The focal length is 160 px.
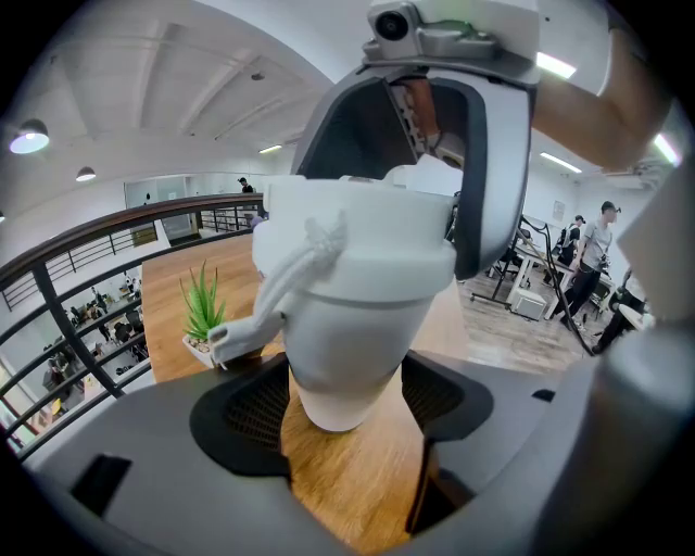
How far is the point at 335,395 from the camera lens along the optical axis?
72 mm

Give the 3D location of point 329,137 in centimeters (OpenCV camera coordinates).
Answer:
(-1.1, -8.6, 8.4)

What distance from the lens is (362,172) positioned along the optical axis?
114 millimetres

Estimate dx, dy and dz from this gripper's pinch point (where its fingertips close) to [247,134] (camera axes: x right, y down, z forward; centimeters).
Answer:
(-290.6, -414.0, 332.3)

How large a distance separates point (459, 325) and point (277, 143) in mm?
6157

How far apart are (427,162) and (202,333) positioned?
5159mm

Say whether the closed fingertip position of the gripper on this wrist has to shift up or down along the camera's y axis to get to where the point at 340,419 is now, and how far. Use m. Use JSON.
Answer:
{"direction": "down", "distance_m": 0.048}

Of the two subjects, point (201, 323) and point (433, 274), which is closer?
point (433, 274)

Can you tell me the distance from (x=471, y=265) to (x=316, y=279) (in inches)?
1.97

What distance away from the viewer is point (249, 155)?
406.1 cm

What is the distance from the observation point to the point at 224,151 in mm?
3477

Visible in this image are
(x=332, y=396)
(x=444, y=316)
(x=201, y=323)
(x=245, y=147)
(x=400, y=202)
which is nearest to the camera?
(x=400, y=202)

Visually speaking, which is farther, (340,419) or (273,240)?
(340,419)

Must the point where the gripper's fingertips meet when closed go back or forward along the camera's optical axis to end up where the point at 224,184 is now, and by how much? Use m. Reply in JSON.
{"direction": "forward", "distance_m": 3.882}

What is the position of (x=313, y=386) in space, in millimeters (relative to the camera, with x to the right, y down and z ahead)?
(-17, 56, 72)

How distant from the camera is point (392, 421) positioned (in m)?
0.127

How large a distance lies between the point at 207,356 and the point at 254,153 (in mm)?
6279

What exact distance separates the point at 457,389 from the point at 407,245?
0.161 feet

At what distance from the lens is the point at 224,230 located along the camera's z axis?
3647 mm

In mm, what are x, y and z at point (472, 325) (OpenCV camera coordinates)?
(1464, 590, 1592)

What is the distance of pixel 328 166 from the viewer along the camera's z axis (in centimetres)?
9.8

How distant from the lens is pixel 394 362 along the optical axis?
2.58 inches

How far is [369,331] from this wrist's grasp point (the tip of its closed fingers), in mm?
72

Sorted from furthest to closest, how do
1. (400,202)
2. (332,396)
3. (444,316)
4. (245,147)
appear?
(245,147) → (444,316) → (332,396) → (400,202)

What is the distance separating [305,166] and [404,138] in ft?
0.268

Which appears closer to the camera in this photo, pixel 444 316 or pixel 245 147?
pixel 444 316

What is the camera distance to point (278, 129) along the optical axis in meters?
3.495
